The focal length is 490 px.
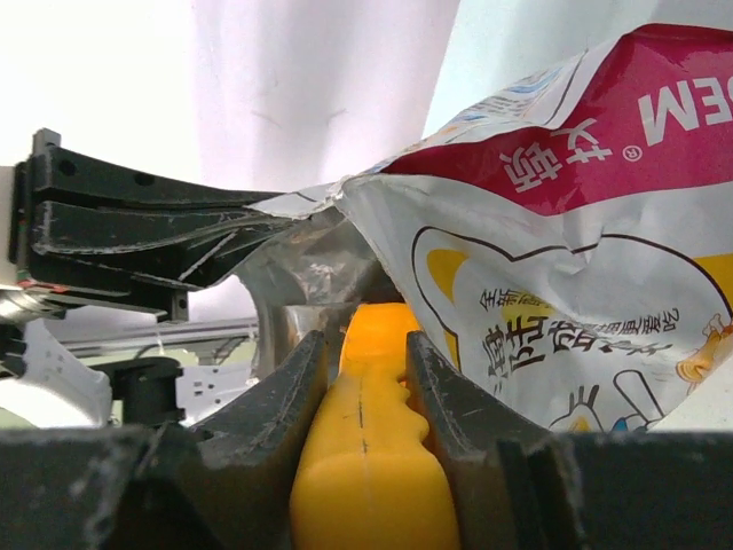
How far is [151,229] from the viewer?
235 mm

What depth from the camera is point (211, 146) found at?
676mm

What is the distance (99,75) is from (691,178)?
61.3cm

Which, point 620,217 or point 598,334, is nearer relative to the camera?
point 620,217

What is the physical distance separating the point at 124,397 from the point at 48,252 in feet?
1.195

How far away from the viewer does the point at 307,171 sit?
0.751 m

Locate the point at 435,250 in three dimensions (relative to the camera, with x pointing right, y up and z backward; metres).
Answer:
(0.024, 0.008, -0.170)

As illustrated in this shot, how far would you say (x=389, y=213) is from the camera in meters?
0.159

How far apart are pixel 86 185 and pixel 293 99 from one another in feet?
1.572

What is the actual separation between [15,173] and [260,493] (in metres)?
0.225

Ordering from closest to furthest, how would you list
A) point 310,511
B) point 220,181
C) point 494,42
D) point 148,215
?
point 310,511 < point 148,215 < point 494,42 < point 220,181

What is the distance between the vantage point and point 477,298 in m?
0.184

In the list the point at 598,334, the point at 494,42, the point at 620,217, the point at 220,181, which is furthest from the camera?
the point at 220,181

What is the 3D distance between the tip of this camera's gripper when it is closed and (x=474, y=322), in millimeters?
55

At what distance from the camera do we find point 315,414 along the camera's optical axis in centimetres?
9.6

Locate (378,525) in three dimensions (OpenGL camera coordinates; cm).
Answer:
(0.2, -3.3, -6.4)

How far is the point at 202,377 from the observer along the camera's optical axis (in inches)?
21.38

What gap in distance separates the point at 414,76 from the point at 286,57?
0.180m

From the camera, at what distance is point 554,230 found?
18.5 centimetres

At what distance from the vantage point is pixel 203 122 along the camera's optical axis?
648 mm

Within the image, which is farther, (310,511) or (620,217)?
(620,217)

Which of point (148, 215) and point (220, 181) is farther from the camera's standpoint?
point (220, 181)

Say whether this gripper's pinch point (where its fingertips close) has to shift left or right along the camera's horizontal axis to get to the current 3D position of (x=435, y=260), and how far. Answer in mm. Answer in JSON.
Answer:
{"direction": "right", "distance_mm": 24}

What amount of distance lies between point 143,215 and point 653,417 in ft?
0.905

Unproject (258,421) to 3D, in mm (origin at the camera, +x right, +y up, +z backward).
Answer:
(-17, -23, -79)

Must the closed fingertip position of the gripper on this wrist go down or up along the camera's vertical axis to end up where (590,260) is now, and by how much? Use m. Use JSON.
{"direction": "up", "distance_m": 0.024}

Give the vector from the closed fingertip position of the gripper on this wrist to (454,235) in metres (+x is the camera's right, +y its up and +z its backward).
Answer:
(0.030, 0.032, -0.020)
